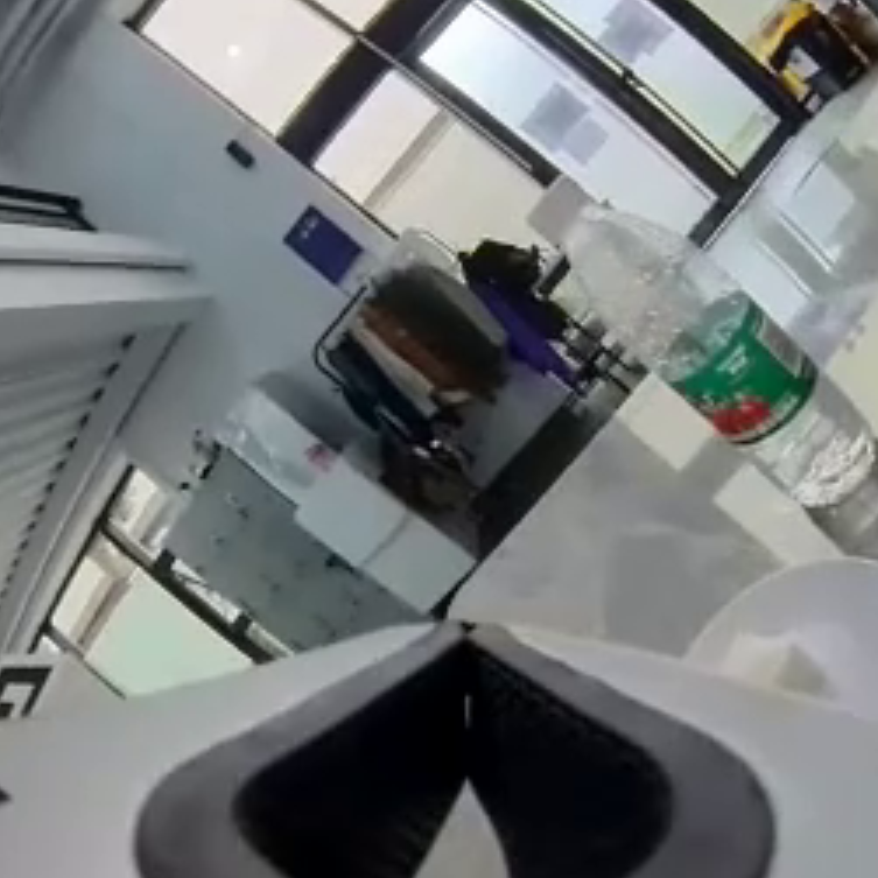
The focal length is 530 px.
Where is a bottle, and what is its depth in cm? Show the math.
Pixel: (666, 302)
Endpoints: (680, 389), (762, 307)
Apparent size = √((762 - 680)² + (389 - 307)²) = 116 px
Real size ≈ 5.7 cm
Distance from the camera = focal length · real size / apparent size = 530 · 5.7 / 116 = 26.0 cm
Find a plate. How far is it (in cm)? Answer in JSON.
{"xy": [855, 634], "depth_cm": 19.7}
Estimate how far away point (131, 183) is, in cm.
317.7
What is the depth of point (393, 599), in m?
2.98
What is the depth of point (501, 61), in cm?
326.8
